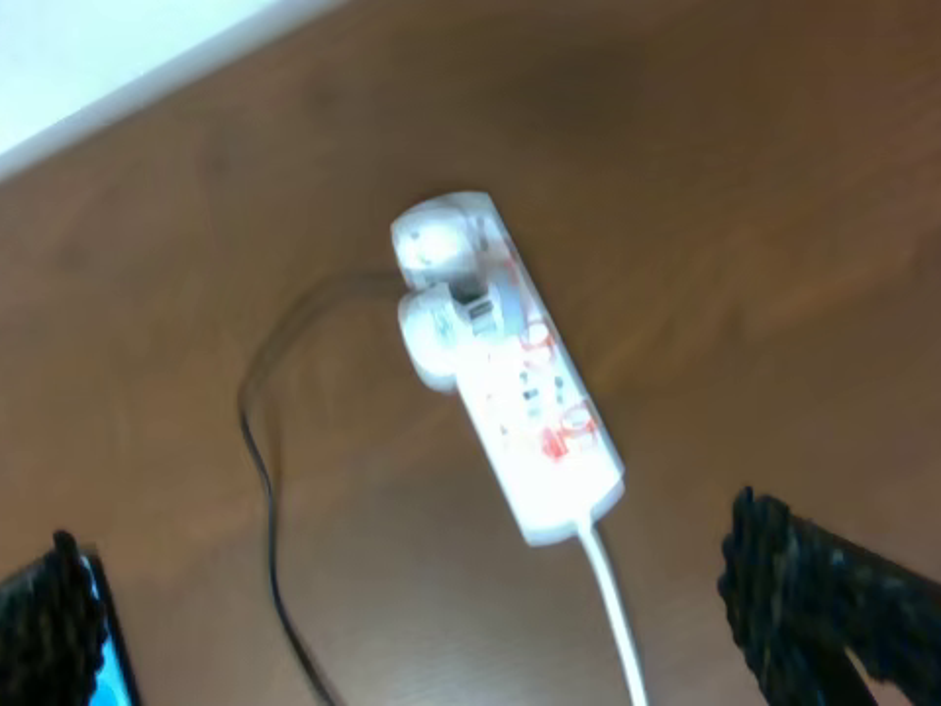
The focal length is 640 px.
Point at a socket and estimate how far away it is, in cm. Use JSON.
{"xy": [510, 367], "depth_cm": 37.2}
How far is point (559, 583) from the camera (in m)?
0.37
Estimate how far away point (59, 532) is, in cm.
45.4
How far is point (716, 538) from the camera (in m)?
0.36
